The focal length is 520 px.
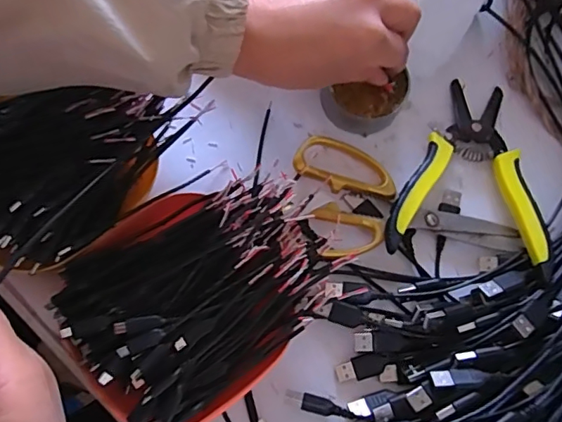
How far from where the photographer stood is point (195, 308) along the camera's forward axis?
1.041 ft

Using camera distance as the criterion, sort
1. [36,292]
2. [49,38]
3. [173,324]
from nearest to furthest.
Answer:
[49,38] < [173,324] < [36,292]

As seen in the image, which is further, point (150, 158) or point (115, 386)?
point (150, 158)

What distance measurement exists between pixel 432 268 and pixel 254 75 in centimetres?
18.7

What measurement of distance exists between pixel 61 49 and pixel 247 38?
10.7cm

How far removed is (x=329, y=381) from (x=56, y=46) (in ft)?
0.88

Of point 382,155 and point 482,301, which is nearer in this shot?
point 482,301

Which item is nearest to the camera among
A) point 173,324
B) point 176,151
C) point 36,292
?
point 173,324

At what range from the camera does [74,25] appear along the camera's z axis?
247 mm

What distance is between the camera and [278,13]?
31.9 cm

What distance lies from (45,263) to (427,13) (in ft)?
1.05

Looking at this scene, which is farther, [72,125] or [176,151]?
[176,151]

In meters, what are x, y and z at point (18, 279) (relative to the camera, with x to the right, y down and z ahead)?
(-0.176, 0.046, 0.343)

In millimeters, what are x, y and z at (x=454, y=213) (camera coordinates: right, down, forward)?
(129, 2, 391)

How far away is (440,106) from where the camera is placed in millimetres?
424

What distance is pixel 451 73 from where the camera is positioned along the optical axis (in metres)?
0.43

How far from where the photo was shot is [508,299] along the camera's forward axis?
35.8cm

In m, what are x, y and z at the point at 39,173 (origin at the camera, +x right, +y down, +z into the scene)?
(-0.155, -0.024, 0.330)

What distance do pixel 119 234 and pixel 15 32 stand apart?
138 mm

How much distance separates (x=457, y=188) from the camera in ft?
1.34

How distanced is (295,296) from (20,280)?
0.19 m

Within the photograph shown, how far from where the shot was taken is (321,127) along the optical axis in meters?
0.41

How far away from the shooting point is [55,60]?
11.06 inches
